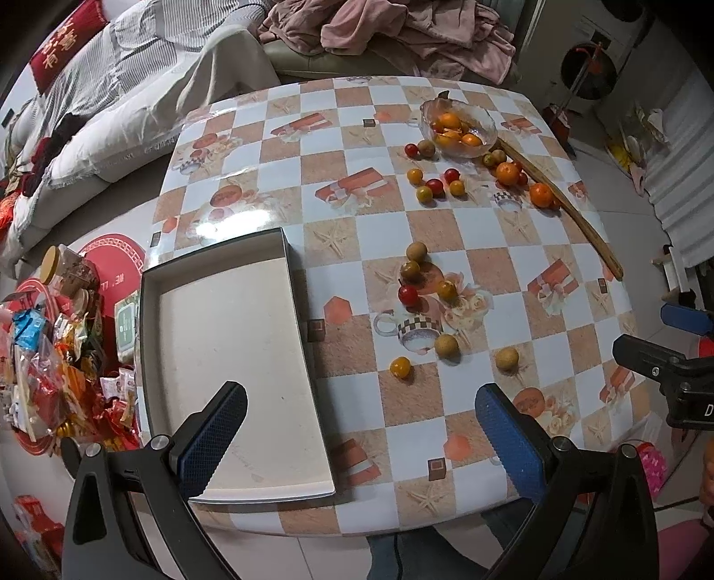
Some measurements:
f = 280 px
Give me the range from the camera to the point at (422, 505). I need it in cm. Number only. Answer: 23.8
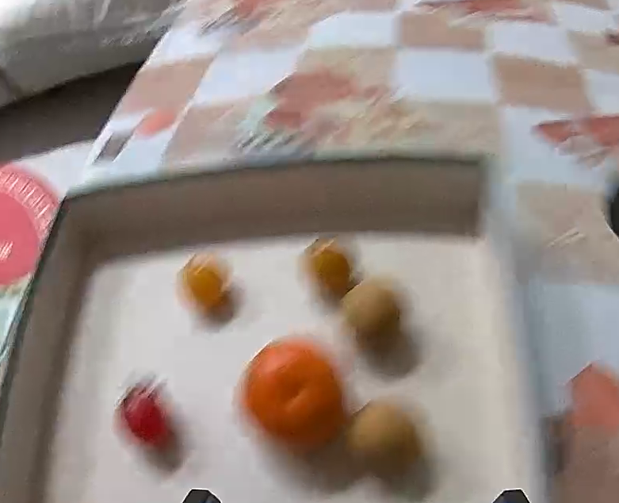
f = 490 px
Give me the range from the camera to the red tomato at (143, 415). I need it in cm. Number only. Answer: 16.9
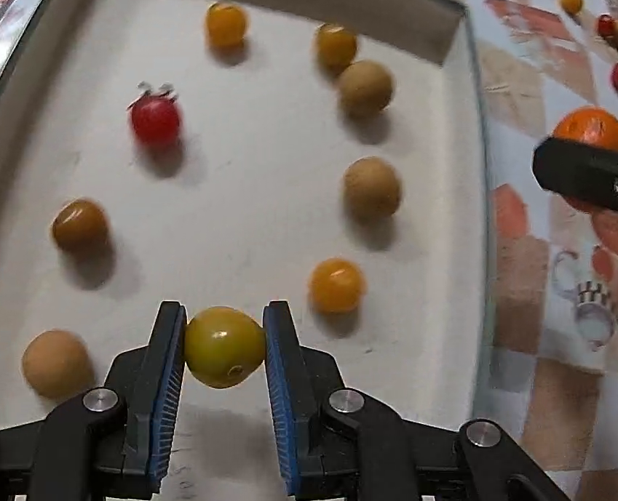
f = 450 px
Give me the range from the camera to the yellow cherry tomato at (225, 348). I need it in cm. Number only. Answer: 11.0
